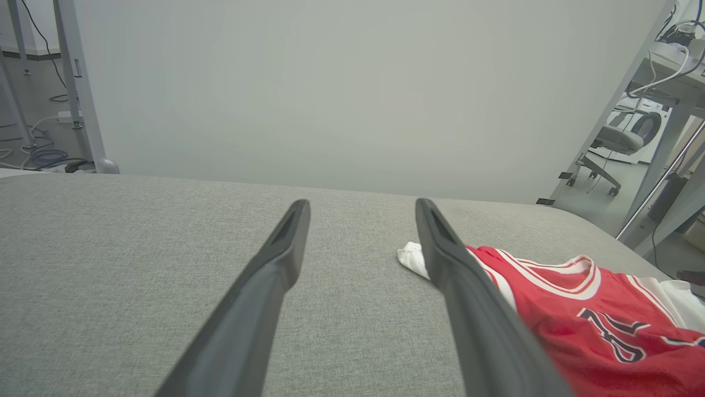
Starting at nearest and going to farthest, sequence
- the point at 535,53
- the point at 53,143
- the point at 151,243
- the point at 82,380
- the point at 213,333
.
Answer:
the point at 213,333
the point at 82,380
the point at 151,243
the point at 535,53
the point at 53,143

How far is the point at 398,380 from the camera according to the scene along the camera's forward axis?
0.661ft

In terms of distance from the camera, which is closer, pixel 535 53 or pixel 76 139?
pixel 535 53

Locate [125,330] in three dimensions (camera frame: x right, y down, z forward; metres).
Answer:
(-0.167, 0.105, 0.192)

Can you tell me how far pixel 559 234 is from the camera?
1.557 feet

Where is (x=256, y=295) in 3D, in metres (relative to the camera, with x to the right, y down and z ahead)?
(-0.023, 0.026, 0.066)

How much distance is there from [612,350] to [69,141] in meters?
1.750

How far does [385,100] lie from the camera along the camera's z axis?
603mm

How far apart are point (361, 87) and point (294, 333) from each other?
19.78 inches

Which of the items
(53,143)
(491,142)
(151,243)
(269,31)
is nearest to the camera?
(151,243)

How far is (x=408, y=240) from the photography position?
352 millimetres

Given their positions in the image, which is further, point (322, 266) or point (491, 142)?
point (491, 142)

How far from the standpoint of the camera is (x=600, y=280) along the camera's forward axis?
0.349 m

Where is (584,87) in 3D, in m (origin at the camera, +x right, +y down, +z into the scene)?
(0.572, -0.249, 0.634)

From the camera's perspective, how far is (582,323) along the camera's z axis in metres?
0.227

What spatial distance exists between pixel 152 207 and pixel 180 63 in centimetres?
35.2

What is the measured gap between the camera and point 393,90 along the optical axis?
1.947 feet

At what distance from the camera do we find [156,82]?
21.04 inches

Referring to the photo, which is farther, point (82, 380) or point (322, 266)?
point (322, 266)

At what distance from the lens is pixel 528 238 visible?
429 mm

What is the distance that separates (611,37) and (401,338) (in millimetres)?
809

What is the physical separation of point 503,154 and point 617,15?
14.98 inches

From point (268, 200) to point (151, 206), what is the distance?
139 millimetres
